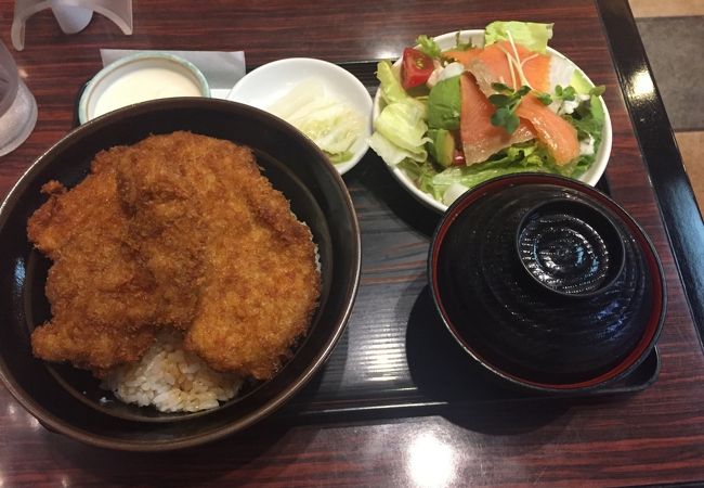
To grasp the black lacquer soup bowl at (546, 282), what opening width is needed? 4.5 in
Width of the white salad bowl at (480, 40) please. 5.8 in
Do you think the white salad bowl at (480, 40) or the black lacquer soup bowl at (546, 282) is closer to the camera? the black lacquer soup bowl
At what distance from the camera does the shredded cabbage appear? 19.3 in
